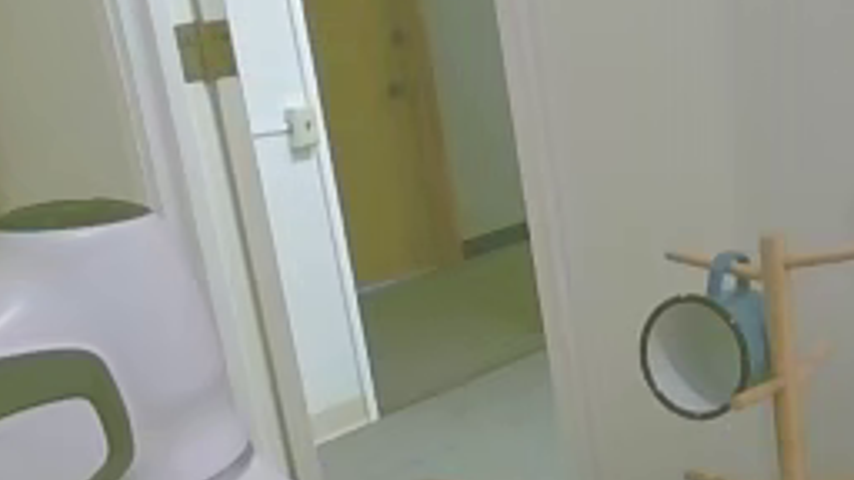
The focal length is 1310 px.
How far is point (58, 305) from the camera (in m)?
0.55
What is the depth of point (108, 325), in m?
0.56
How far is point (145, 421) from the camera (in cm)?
57.4
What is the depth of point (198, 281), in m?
0.60
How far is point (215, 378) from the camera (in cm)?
60.1
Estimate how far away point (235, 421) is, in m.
0.62
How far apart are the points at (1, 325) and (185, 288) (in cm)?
8.0
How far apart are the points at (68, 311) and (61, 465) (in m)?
0.07
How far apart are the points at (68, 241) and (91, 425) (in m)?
0.08
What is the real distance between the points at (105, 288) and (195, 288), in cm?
4.6
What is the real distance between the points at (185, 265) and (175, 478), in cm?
9.7
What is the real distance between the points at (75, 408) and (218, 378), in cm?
8.1
